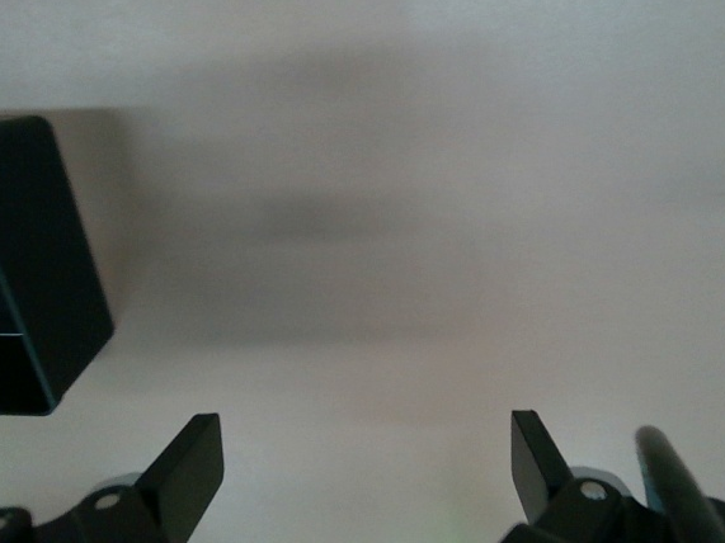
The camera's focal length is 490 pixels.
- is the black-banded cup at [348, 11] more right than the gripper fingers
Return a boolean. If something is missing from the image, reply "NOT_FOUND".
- NOT_FOUND
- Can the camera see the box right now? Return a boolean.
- true
